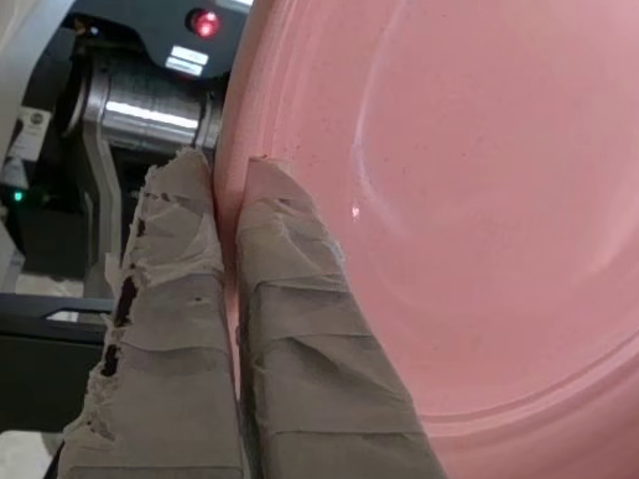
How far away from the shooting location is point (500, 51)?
0.158 meters

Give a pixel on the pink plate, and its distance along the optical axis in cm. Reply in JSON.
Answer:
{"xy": [587, 138], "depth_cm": 17.6}

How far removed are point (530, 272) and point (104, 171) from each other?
0.718m

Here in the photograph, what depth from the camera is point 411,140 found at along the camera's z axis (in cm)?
15.7

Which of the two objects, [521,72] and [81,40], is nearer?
[521,72]

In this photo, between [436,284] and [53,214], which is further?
[53,214]

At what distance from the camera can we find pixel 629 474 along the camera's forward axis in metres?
0.197

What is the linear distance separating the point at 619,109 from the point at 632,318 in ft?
0.171

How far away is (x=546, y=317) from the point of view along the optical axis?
7.57 inches

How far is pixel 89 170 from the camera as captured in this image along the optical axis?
2.834 feet

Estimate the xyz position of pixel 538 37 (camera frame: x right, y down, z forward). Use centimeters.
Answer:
(4.0, -3.8, 16.0)

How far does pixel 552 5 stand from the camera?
15.9cm

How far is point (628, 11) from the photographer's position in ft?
0.550

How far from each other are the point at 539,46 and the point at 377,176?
39 millimetres

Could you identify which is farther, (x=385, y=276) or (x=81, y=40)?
(x=81, y=40)

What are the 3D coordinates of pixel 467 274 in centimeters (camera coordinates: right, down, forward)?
(3.0, 0.7, 17.7)

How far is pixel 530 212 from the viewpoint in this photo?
0.178 meters

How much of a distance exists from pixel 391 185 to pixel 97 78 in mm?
739
